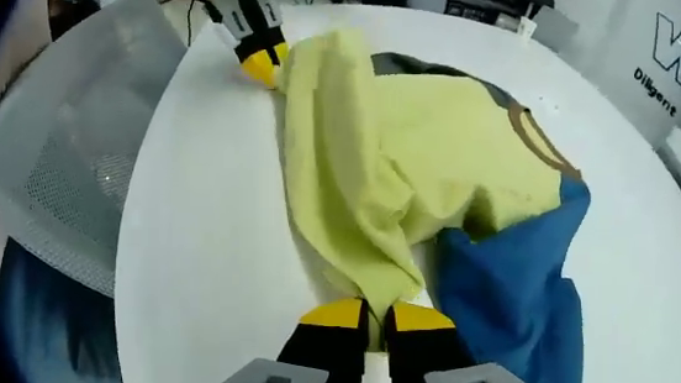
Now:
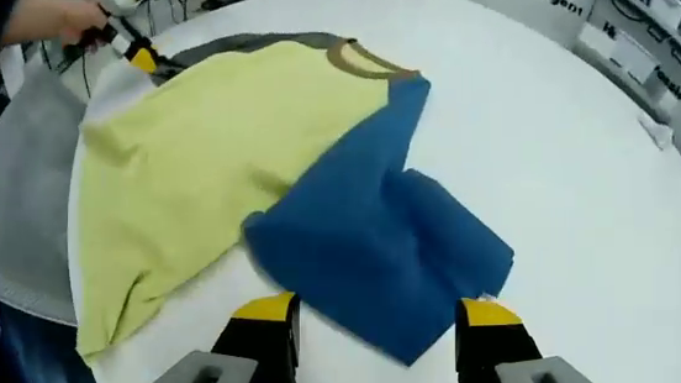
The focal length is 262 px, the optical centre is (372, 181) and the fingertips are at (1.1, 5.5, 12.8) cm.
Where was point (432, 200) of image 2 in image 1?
[569, 312]
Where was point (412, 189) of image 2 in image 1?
[562, 294]
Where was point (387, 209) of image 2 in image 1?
[544, 300]
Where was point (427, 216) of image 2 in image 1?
[558, 318]
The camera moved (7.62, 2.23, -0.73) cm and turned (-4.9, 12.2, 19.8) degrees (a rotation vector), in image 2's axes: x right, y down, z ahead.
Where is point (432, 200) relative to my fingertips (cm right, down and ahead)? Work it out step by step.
Match in image 1: (569, 312)
Lens distortion: too large to triangulate
Depth by eye ≈ 16.6 cm
Right of the camera = (x − centre x) × depth / focal length = (432 − 372) × 16.6 / 262 = 3.8 cm
Down from the camera = (y − centre y) × depth / focal length = (200 − 181) × 16.6 / 262 = 1.2 cm
Offset = (right, down, depth) − fingertips = (3.8, 1.2, 16.6) − (1.1, 5.5, 12.8) = (2.7, -4.3, 3.8) cm
Would closing now pinch that exact spot? no
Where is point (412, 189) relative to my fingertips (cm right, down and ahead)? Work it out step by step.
Match in image 1: (562, 294)
Lens distortion: too large to triangulate
Depth by eye ≈ 17.0 cm
Right of the camera = (x − centre x) × depth / focal length = (412 − 372) × 17.0 / 262 = 2.6 cm
Down from the camera = (y − centre y) × depth / focal length = (189 − 181) × 17.0 / 262 = 0.5 cm
Offset = (right, down, depth) − fingertips = (2.6, 0.5, 17.0) − (1.1, 5.5, 12.8) = (1.5, -5.0, 4.2) cm
Would closing now pinch that exact spot? no
